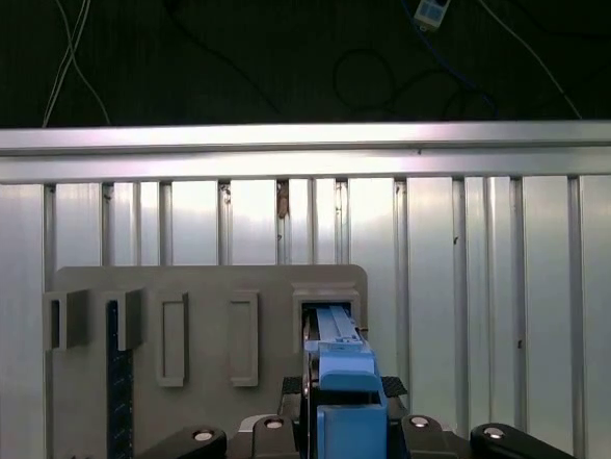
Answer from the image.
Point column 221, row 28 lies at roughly 1131 mm from the camera.
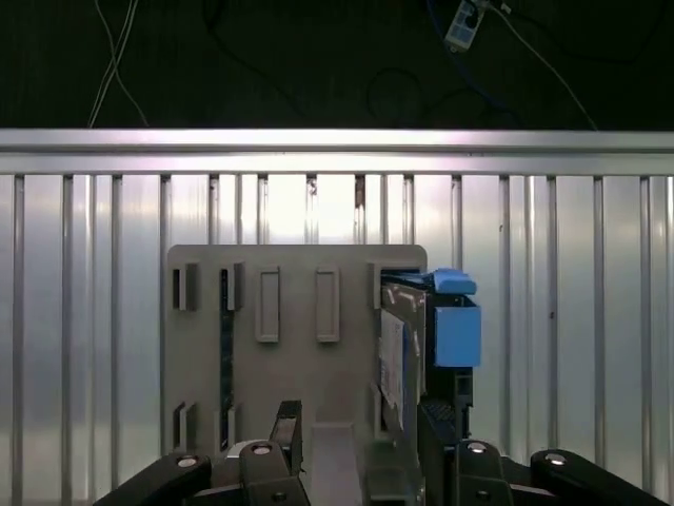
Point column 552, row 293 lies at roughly 345 mm from the camera.
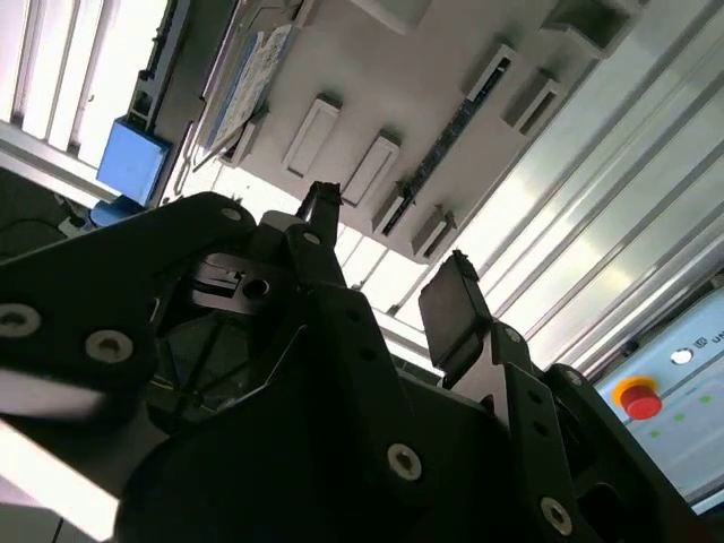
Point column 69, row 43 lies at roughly 288 mm from the camera.
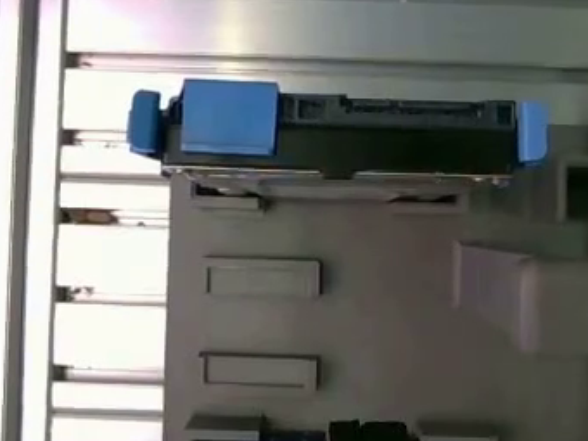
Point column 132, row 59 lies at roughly 352 mm from the camera.
